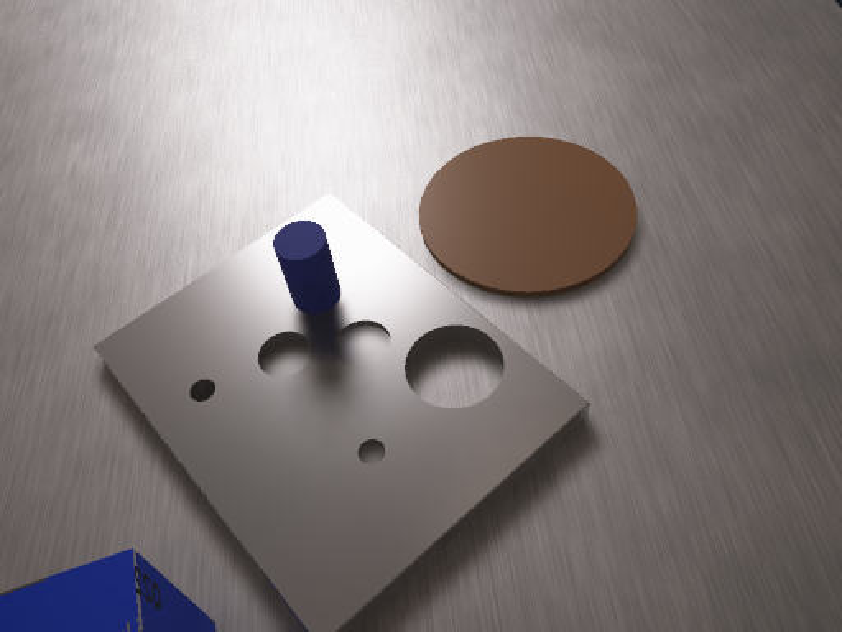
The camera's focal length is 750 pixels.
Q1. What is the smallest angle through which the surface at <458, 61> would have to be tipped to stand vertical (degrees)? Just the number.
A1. 90

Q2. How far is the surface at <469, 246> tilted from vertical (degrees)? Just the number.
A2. 90

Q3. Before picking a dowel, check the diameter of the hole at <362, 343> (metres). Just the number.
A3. 0.024

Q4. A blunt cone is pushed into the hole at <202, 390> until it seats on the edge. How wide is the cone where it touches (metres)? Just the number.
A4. 0.011

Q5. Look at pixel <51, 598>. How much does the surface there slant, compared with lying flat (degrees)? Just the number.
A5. 0

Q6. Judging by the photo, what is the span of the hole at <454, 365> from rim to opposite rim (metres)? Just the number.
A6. 0.040

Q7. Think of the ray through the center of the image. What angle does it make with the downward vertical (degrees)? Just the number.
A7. 37

